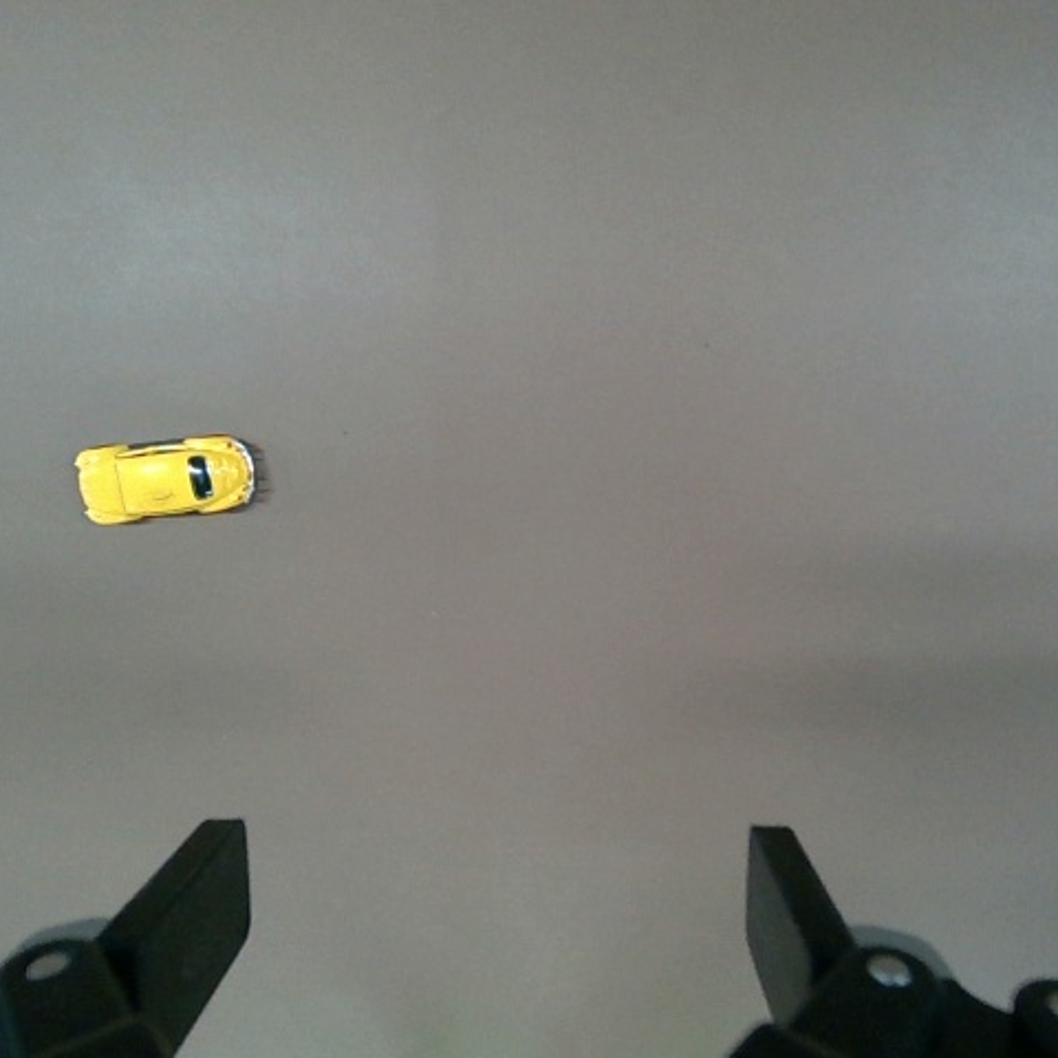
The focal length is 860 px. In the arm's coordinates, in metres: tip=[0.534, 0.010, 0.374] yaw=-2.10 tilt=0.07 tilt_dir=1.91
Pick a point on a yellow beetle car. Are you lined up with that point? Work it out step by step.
Yellow beetle car: at (186, 474)
Where the gripper would land: (566, 526)
Gap right in the picture ≈ -0.222 m
Gap up in the picture ≈ 0.037 m
Picture right, in the arm's axes = (cos(yaw), sin(yaw)) = (cos(-2.10), sin(-2.10)) = (-0.505, -0.863)
Picture up, in the arm's axes = (-sin(yaw), cos(yaw)) = (0.863, -0.505)
Move = gap right * picture right + gap up * picture up = -0.222 * (-0.505, -0.863) + 0.037 * (0.863, -0.505) = (0.144, 0.173) m
New position = tip + move = (0.534, 0.010) + (0.144, 0.173) = (0.678, 0.183) m
Distance to move = sqrt(0.144^2 + 0.173^2) = 0.225 m
Lined up (within 0.02 m)? 0.225 >= 0.02, so no
